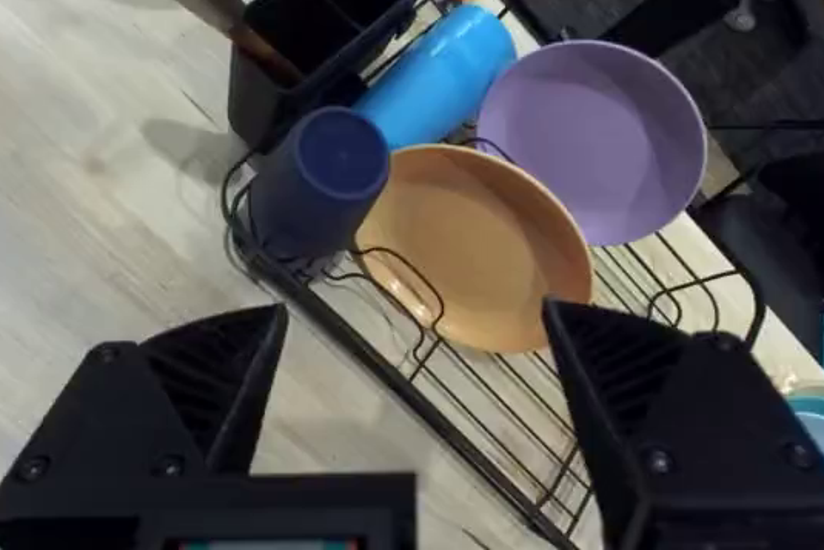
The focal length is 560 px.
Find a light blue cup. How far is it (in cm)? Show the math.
Position in the image: (432, 73)
Edge pixels: (411, 46), (474, 115)
Span in pixels = sqrt((474 - 411)^2 + (115 - 46)^2) = 93 px
Actual span: about 7.1 cm
Distance from the camera = focal length * actual span / span in pixels = 560 * 7.1 / 93 = 42.8 cm
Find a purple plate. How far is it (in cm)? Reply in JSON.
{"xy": [601, 136], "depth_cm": 44.4}
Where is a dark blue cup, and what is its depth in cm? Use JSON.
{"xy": [321, 179], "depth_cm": 28.0}
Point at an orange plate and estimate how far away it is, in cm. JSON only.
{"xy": [476, 250], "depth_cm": 39.6}
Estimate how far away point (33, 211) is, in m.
0.365
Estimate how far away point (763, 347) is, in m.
0.643
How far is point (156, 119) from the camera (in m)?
0.409
